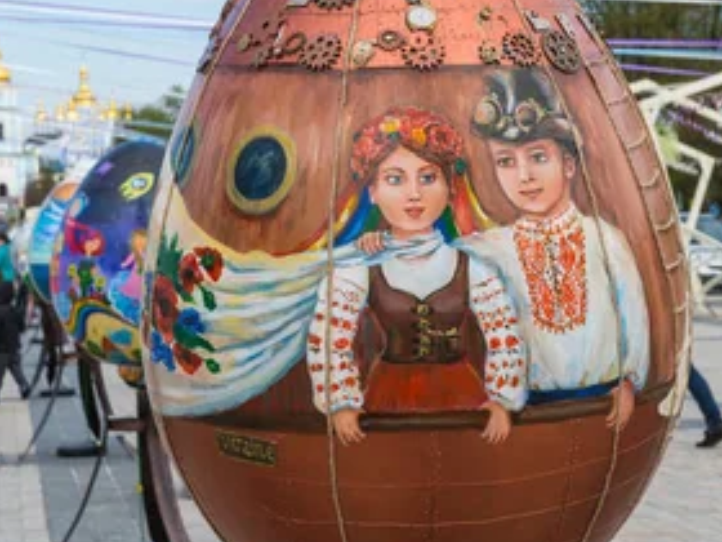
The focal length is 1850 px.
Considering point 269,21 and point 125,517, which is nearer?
point 269,21

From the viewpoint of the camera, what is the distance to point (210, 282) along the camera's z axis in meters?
3.62

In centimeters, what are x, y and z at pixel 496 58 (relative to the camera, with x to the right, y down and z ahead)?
(26, -42, 359)

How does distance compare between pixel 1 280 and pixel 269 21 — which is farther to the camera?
pixel 1 280

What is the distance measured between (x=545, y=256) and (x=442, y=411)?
35 cm

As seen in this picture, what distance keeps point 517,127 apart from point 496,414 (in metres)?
0.55

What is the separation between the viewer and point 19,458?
13143 millimetres

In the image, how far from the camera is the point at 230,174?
367 centimetres

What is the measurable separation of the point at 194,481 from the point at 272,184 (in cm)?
71

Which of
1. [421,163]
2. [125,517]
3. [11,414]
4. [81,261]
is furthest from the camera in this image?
[11,414]

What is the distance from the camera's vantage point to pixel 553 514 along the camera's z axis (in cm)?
365

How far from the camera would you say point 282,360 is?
11.5 ft

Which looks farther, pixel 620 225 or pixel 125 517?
pixel 125 517

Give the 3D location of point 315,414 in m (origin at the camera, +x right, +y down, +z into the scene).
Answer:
(-0.08, 0.27, 3.49)

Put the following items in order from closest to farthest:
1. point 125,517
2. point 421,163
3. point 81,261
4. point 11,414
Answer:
1. point 421,163
2. point 81,261
3. point 125,517
4. point 11,414

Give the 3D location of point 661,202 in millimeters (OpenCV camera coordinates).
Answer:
(629, -143, 3849)

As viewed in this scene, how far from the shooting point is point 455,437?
3457mm

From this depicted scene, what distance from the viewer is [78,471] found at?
12.3 meters

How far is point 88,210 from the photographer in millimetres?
7865

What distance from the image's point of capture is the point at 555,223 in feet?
11.5

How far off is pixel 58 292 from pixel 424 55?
4691 millimetres

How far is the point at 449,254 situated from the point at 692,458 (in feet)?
29.3

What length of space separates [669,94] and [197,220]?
24.4m
